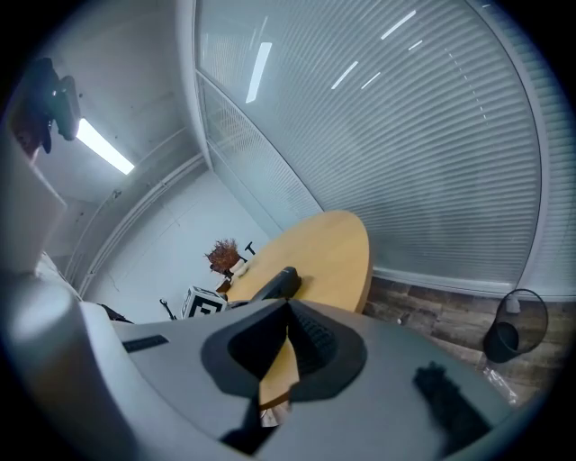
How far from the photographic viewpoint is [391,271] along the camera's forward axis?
83.9cm

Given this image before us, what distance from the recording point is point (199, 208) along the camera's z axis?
8.393 feet

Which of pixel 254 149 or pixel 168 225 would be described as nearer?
pixel 254 149

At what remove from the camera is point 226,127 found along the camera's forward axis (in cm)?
102.8

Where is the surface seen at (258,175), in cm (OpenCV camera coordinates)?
(-29.3, -54.0, 126.4)

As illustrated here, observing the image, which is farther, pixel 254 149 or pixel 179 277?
pixel 179 277

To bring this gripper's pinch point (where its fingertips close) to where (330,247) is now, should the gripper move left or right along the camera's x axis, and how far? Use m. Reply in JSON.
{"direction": "right", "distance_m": 0.133}

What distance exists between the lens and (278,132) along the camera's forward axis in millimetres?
710

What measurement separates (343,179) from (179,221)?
10.317 ft

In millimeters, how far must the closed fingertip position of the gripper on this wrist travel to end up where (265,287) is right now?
221

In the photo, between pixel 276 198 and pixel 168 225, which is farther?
pixel 168 225

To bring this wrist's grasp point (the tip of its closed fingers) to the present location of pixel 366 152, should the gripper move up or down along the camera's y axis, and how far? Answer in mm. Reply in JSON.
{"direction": "up", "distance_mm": 369}

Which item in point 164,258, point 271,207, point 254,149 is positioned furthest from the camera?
point 164,258

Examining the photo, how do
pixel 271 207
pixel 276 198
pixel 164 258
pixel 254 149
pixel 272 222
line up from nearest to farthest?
pixel 254 149
pixel 276 198
pixel 271 207
pixel 272 222
pixel 164 258

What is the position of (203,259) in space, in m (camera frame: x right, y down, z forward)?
(-1.772, 0.618, 2.548)

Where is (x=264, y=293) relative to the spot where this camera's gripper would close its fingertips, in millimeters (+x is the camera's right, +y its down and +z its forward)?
(-49, 92, 184)

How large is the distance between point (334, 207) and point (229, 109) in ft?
3.603

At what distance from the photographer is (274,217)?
1794 millimetres

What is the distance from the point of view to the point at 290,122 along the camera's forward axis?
1.988 feet

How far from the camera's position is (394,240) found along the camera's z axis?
659mm

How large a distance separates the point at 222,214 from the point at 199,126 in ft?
5.618

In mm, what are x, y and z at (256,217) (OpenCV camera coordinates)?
(-626, -244, 2561)

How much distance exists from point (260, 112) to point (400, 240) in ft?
3.634

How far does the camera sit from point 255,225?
2.865m

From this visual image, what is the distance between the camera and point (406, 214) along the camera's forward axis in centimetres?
51.2

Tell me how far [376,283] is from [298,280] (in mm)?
938

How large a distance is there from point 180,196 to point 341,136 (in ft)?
10.618
